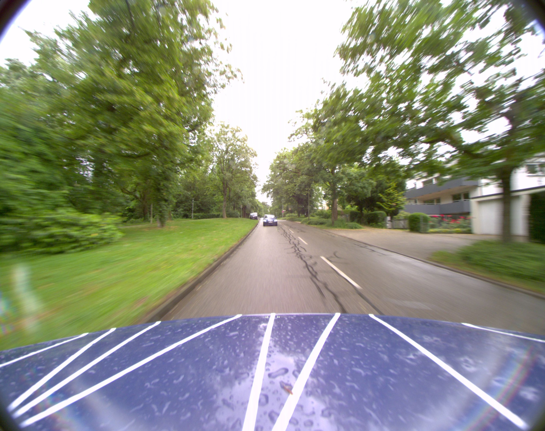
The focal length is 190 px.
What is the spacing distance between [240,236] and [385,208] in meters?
16.5

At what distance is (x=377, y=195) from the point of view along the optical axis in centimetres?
2153

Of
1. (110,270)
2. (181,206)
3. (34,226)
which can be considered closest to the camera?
(110,270)

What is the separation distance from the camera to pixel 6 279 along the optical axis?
451 centimetres

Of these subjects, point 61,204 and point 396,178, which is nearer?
point 61,204

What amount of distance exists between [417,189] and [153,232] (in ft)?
112

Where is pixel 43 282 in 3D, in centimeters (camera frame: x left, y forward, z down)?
(518, 430, 144)

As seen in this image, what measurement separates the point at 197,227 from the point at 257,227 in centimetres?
768

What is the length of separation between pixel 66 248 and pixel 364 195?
2136 cm

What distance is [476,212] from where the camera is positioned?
1342cm

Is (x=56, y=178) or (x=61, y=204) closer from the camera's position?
(x=61, y=204)

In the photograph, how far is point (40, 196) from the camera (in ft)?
22.4

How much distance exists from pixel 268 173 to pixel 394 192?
23.9 metres

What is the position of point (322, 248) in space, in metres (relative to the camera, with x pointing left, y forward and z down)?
(-2.43, 9.50, 1.55)

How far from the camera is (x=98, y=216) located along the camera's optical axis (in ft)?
34.1

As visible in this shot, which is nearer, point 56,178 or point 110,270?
point 110,270

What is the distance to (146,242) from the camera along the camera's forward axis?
373 inches

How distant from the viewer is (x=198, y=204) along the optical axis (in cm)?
3925

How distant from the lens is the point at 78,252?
6.62 m

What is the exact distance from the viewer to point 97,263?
579 centimetres

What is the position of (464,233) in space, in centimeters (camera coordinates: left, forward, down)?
(-1372, 1372, 115)

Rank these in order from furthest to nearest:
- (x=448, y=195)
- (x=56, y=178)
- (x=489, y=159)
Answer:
(x=448, y=195)
(x=56, y=178)
(x=489, y=159)

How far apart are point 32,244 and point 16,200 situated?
207 cm
